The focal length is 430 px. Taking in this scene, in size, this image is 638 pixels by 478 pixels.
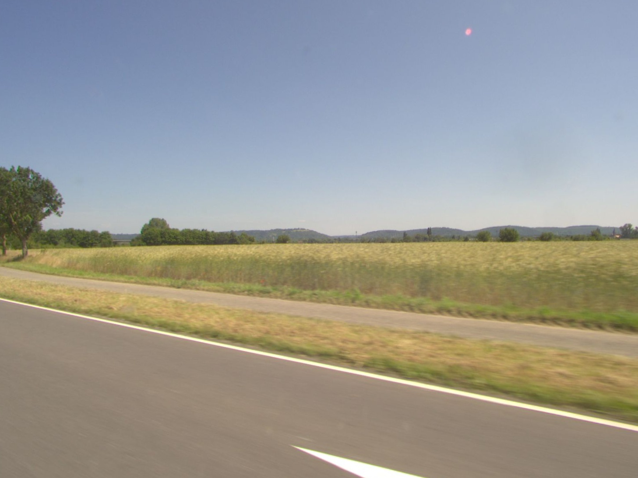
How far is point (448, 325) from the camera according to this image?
891 centimetres

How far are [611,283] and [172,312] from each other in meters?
10.6

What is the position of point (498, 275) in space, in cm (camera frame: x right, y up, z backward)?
(499, -97, -1168)

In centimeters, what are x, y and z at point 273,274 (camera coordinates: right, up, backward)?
(-176, -133, -1683)

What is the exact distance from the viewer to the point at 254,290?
15.2 m

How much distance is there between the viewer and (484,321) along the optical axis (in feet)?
31.2

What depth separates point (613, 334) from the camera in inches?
313

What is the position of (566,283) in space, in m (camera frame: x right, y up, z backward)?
(6.29, -1.08, -10.51)

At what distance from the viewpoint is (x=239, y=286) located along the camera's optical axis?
53.1 ft

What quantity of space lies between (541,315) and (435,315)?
236 centimetres

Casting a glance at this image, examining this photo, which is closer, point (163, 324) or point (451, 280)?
point (163, 324)

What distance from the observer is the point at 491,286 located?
11583mm

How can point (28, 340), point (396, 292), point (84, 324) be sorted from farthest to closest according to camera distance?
point (396, 292) > point (84, 324) > point (28, 340)

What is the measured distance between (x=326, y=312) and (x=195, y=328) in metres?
3.53

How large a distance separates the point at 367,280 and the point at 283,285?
374 cm

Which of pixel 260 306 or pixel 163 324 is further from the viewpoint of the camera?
pixel 260 306

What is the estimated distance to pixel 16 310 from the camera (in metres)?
11.1

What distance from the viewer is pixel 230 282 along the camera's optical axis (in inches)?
649

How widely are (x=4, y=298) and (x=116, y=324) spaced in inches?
283

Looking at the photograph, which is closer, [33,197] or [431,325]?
[431,325]

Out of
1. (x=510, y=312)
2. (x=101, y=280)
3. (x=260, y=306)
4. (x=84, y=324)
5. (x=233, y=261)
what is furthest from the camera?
(x=101, y=280)

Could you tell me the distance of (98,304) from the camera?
1174 centimetres

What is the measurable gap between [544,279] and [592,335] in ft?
13.0
